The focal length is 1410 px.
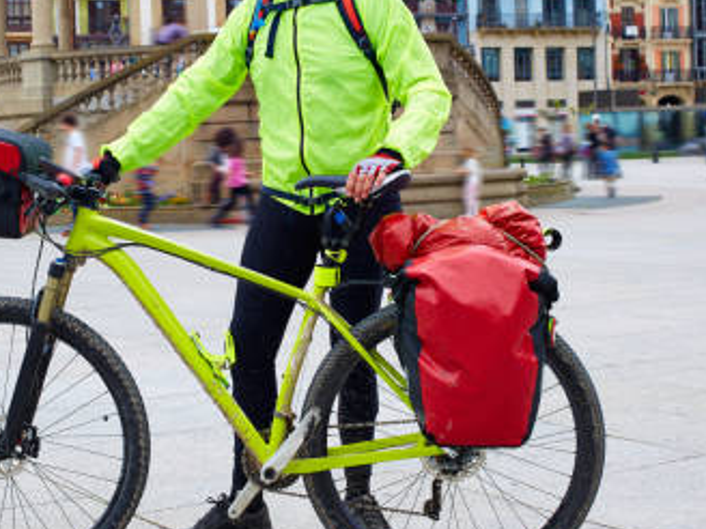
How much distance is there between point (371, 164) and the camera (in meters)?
3.56

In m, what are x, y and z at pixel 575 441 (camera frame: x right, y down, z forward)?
(0.58, 0.46, 3.72)

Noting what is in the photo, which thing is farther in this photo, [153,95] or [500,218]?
[153,95]

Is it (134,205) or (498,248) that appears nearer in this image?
(498,248)

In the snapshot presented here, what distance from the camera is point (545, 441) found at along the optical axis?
3.84 metres

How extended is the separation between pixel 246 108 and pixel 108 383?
759 inches

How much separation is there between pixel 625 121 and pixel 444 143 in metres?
58.1

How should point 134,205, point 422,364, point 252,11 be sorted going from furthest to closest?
1. point 134,205
2. point 252,11
3. point 422,364

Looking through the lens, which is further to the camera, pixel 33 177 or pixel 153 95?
pixel 153 95

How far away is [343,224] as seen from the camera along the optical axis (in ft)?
12.3

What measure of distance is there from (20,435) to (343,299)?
3.27 ft

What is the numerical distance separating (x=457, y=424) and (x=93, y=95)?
2079 cm

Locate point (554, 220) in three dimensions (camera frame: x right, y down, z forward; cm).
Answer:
(293, -65, 2069)

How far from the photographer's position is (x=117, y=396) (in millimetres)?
3845

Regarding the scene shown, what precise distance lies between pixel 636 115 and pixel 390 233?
78.7 metres

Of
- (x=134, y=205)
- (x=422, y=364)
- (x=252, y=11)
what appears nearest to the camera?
(x=422, y=364)

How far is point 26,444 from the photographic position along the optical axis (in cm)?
394

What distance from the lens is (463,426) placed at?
137 inches

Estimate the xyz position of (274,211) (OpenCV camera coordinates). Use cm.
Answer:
(-23, -15, 413)

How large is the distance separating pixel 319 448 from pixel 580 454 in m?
0.68

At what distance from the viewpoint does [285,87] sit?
410 cm

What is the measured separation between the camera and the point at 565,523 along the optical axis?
12.3 feet

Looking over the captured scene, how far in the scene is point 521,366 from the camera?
11.4 ft
